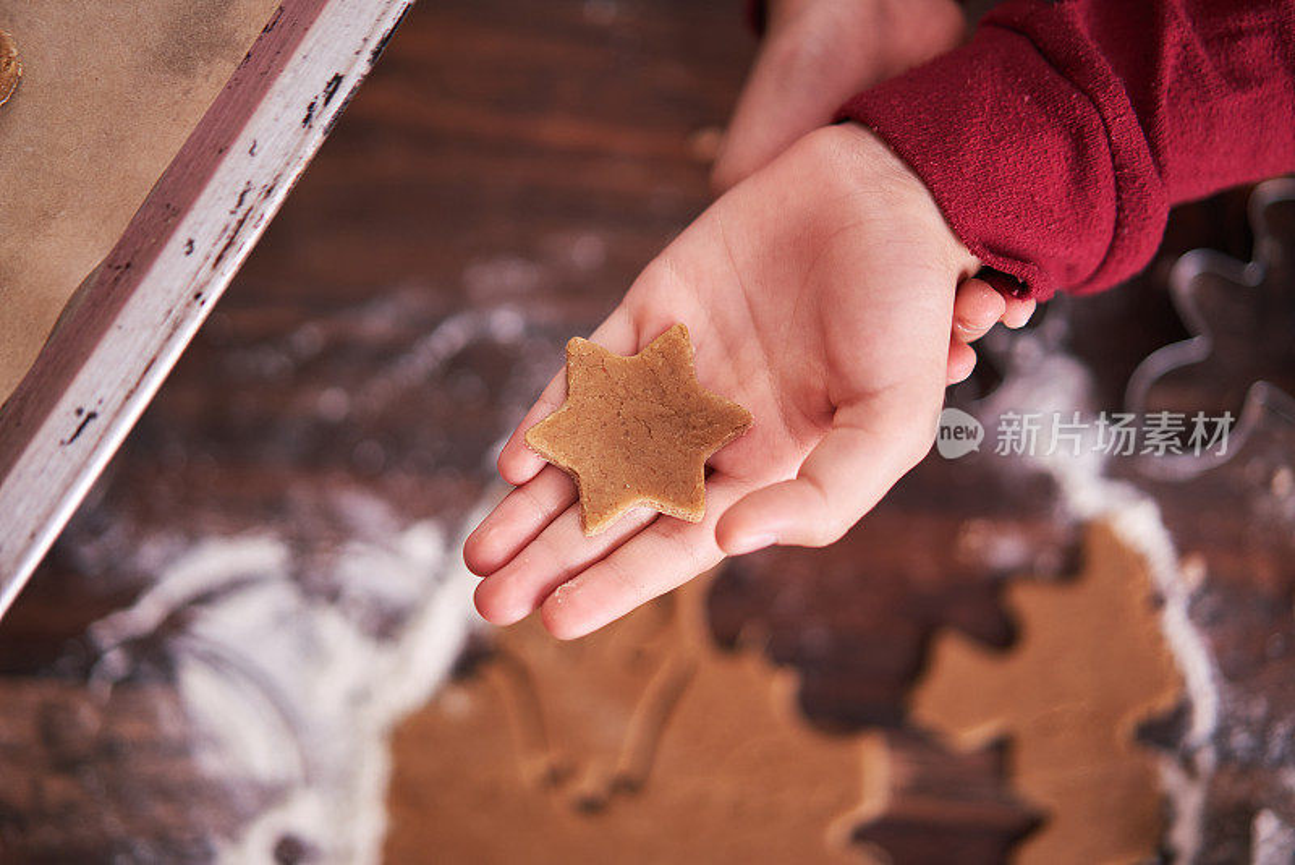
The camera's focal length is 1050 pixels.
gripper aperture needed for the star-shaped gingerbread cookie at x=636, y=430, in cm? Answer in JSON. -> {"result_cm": 4.7}
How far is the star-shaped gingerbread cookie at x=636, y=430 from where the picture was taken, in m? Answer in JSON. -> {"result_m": 0.263}
